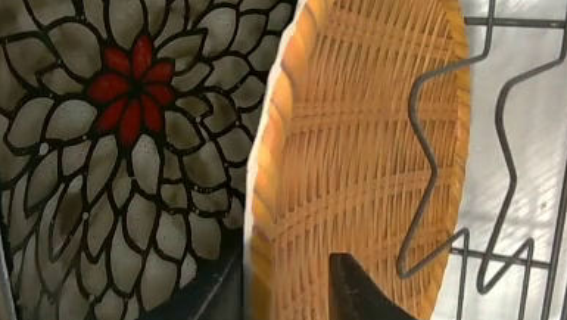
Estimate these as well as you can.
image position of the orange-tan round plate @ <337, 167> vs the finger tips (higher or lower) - higher
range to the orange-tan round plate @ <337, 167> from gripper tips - 40 millimetres
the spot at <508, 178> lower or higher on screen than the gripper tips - higher
